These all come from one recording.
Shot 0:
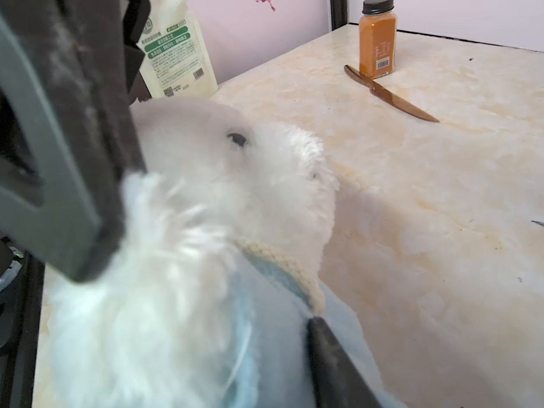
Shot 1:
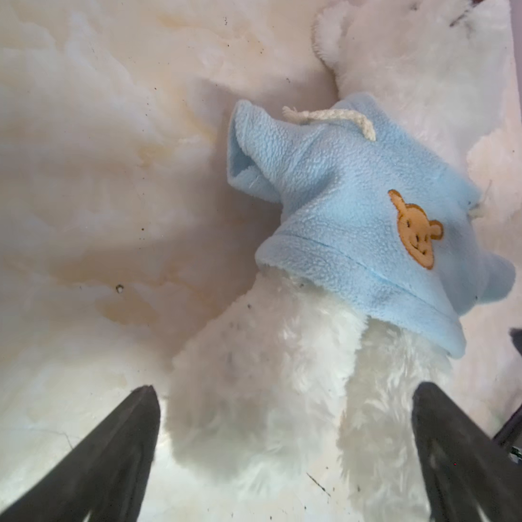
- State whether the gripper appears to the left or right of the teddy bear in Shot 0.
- Right.
